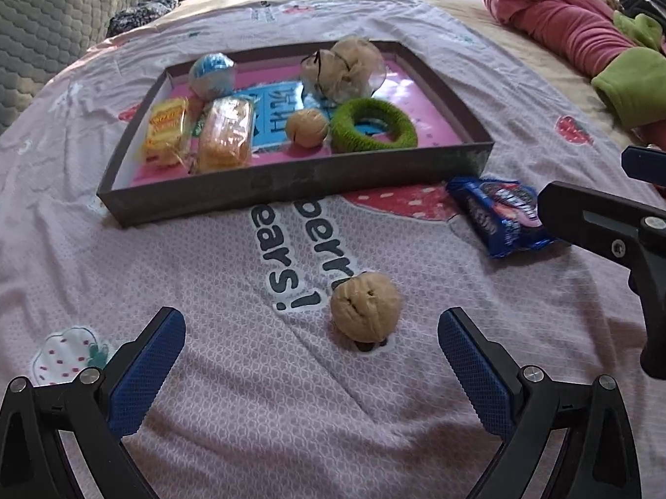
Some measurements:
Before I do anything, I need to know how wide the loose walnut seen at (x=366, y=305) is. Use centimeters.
around 3.4 centimeters
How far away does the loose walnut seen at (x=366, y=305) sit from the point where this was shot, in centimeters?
around 13.0 centimeters
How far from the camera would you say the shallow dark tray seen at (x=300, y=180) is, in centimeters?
around 19.9 centimeters
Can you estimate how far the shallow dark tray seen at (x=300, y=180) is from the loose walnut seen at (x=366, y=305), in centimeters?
around 10.0 centimeters
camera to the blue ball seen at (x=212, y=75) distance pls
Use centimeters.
around 25.5 centimeters
